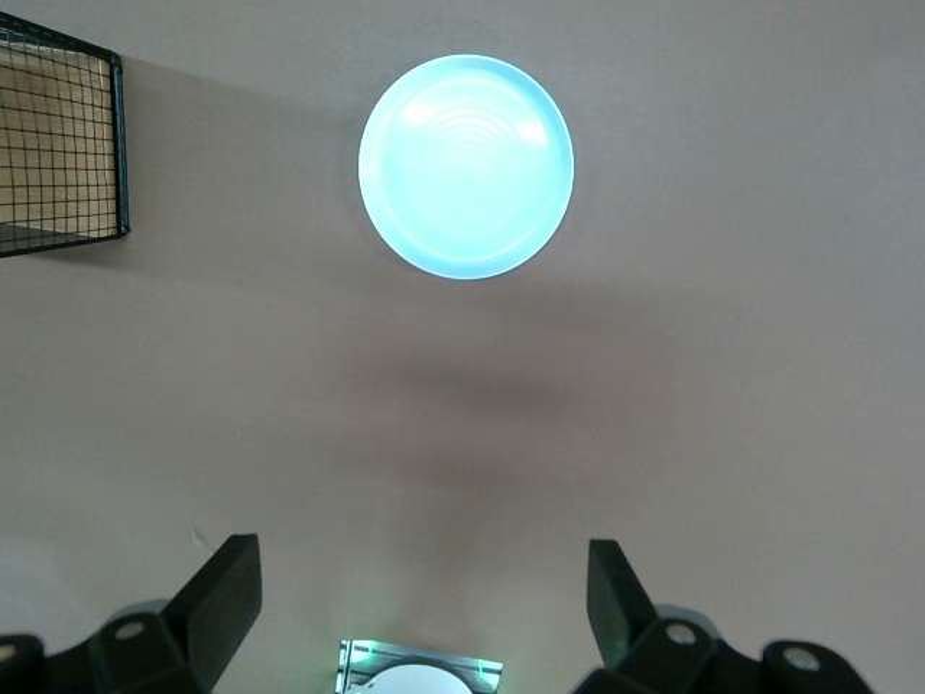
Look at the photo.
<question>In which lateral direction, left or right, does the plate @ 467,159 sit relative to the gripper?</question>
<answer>Right.</answer>
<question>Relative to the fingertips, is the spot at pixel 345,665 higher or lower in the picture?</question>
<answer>Lower.</answer>
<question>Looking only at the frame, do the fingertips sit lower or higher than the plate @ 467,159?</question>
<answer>Lower.</answer>
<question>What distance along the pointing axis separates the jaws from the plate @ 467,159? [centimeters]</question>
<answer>Approximately 35.2 cm.</answer>
